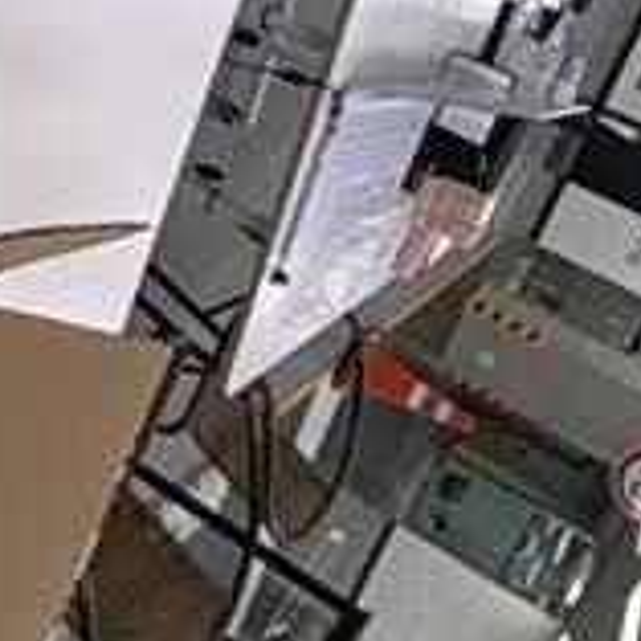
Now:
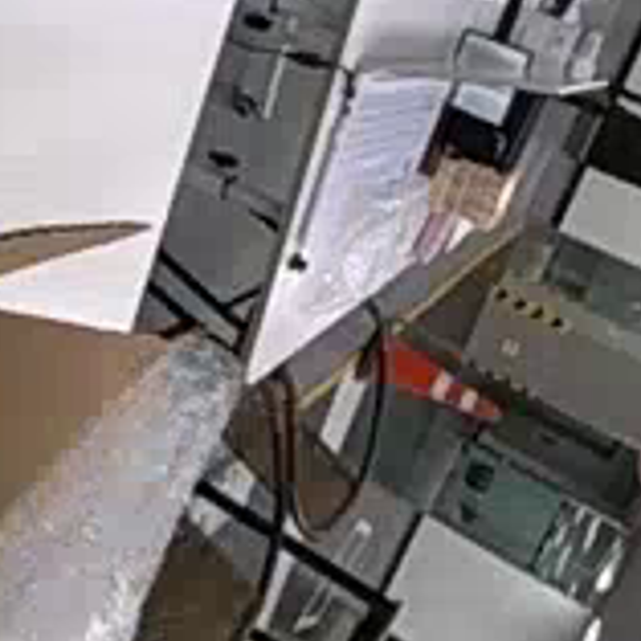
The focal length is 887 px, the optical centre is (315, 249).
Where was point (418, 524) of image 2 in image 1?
[390, 533]
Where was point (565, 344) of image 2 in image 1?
[541, 357]
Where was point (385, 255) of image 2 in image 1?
[366, 270]
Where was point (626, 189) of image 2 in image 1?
[605, 206]
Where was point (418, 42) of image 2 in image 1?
[404, 63]
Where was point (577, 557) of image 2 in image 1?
[548, 569]
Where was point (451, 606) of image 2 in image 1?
[421, 616]
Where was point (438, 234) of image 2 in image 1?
[419, 251]
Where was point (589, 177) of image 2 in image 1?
[569, 193]
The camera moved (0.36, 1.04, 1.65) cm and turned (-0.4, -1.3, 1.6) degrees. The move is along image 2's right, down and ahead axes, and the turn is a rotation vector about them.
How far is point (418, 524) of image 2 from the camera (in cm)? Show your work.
Match in image 1: (390, 533)
Lens distortion: small
Without the rotation = (390, 533) rotated by (0.4, 1.3, -1.6) degrees = (418, 524)
Shift in x = 418 − 418 = 0 px, too small to triangulate
Depth by eye ≈ 841.4 cm
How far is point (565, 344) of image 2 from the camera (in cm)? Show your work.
Match in image 1: (541, 357)
Lens distortion: small
Without the rotation = (541, 357) rotated by (0.4, 1.3, -1.6) degrees = (565, 345)
Shift in y = 345 − 344 = 1 px, too small to triangulate
Depth by eye ≈ 806.9 cm
